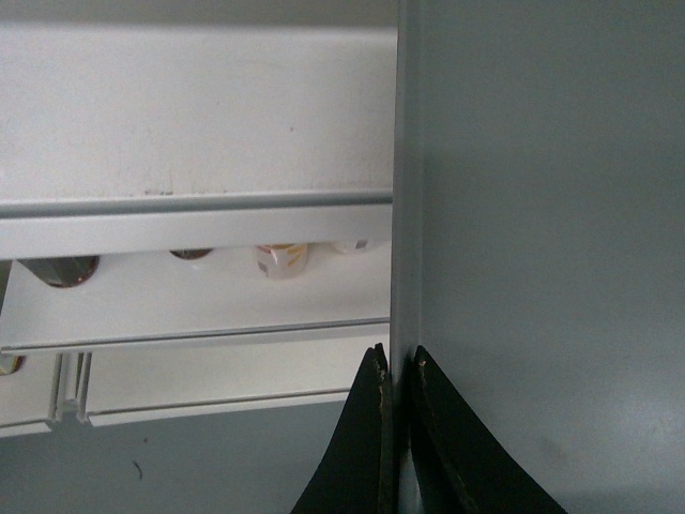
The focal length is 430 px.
How much farther off is the surface at [282, 180] than the surface at [587, 142]?

approx. 12.1 centimetres

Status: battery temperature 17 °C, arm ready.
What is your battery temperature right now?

17 °C

Please estimate how far the surface at [247, 209] lies from the spot located at [535, 269].

approx. 17.0 centimetres

Is it the case that the surface at [100, 243] is closer to the camera than the surface at [501, 377]? Reply YES or NO.

NO

how far away is the surface at [100, 243] from the surface at [587, 142]

approx. 24.2 centimetres

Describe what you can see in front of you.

I see pale shelves on the left, with the lower parts of several items showing on one of them. A large, plain grey panel fills the right side, and the dark tips of my gripper reach in from the bottom. Below the shelves is a bluish-grey floor with a small dark scrap on it.

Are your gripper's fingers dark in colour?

Yes, they are black.

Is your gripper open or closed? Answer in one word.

Closed

